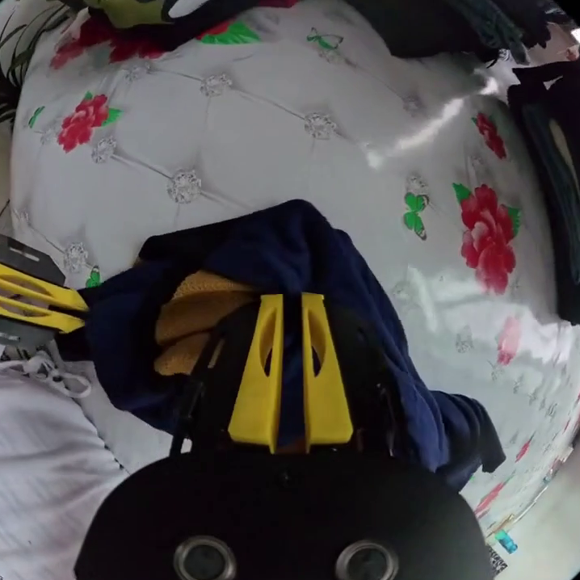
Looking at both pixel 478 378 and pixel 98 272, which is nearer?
pixel 98 272

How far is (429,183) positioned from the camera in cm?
22.4

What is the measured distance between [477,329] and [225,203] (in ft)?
1.14

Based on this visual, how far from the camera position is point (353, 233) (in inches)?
8.49

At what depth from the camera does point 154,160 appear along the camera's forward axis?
18.2 centimetres

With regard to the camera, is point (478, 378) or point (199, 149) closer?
point (199, 149)

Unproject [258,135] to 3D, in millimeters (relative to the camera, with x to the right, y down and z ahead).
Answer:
(-29, -154, 195)

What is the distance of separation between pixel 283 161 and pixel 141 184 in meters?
0.14

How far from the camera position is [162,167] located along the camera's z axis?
7.26 inches

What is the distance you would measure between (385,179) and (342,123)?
77mm

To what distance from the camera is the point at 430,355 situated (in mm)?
238

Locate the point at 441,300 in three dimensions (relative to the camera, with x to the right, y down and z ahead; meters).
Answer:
(0.180, 0.010, 0.235)

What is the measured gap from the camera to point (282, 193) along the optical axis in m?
0.20

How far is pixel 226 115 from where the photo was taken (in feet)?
0.62

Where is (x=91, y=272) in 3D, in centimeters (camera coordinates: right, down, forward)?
(-20.3, -2.1, 17.8)

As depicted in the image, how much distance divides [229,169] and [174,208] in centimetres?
6.4

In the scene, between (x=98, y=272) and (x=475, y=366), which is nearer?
(x=98, y=272)

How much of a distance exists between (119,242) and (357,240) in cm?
23.6

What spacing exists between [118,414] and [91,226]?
212 millimetres

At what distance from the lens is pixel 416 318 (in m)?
0.23

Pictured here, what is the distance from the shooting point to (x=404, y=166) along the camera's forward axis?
0.22 meters
